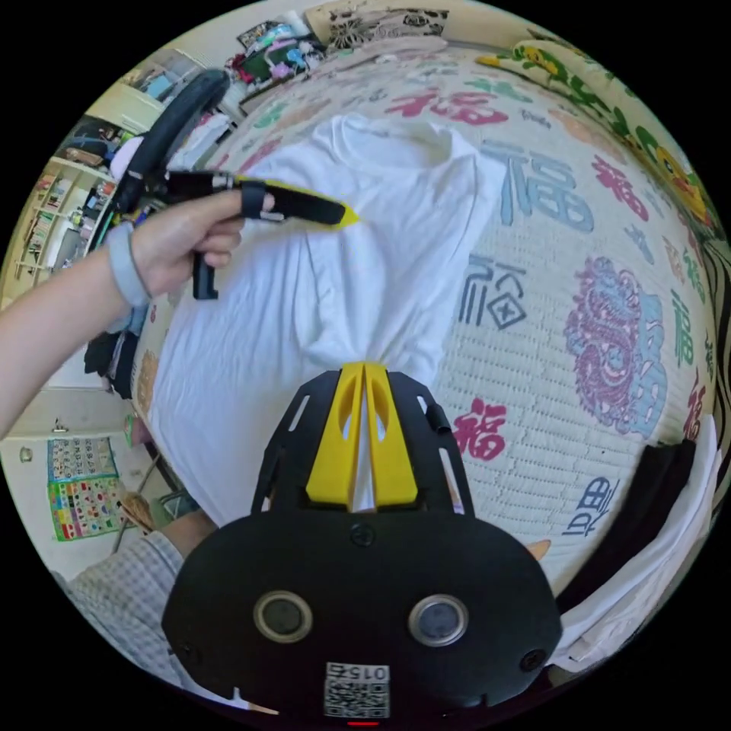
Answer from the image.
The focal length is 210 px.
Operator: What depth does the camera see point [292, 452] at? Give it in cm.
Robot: 7cm
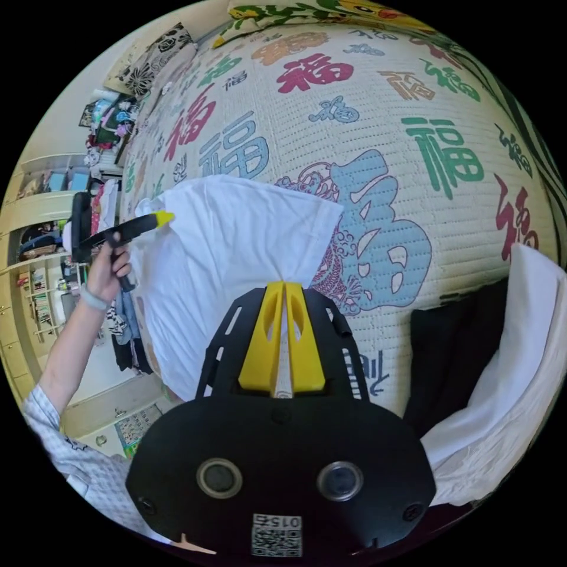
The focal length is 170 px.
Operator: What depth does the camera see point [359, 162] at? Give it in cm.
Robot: 12cm
